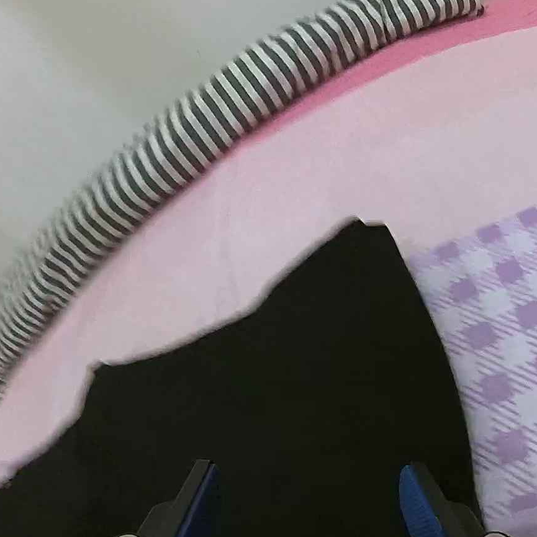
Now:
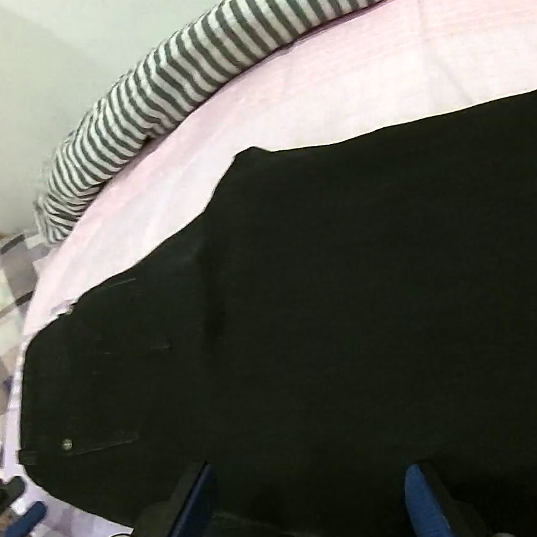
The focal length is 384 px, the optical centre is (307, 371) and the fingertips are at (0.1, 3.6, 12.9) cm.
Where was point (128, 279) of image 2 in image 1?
[44, 454]
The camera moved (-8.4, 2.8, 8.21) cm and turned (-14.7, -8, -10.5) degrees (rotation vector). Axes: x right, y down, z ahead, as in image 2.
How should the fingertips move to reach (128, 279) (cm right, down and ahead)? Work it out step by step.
In image 1: (44, 454)
Lens distortion: too large to triangulate
Depth ≈ 24.7 cm
Right of the camera ≈ -12.7 cm
Down from the camera ≈ -6.6 cm
Offset = (right, down, depth) − fingertips = (-12.7, -6.6, 24.7) − (0.1, 3.6, 12.9) = (-12.8, -10.2, 11.8) cm
Would the fingertips close on that exact spot? no
